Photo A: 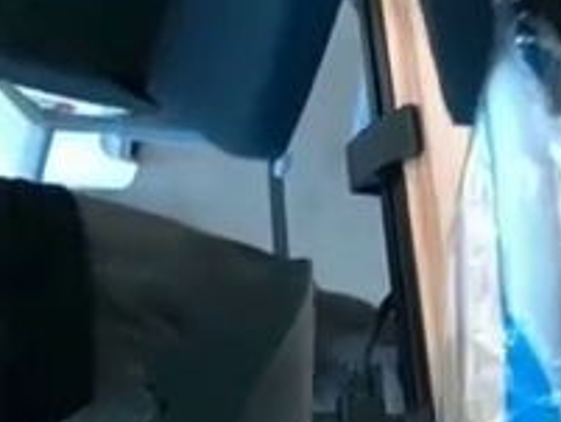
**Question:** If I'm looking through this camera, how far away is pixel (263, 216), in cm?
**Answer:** 231.9

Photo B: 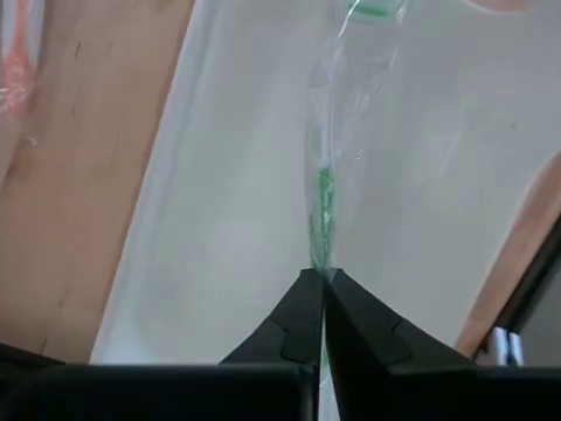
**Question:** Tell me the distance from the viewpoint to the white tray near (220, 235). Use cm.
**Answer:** 19.3

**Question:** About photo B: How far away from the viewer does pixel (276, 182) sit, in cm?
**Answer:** 19.1

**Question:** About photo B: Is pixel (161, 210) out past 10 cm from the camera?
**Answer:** Yep

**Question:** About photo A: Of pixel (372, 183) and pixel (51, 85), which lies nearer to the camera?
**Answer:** pixel (372, 183)

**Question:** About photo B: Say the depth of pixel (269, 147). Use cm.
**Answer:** 18.7

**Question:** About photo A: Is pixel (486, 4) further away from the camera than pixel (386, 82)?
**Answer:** Nope

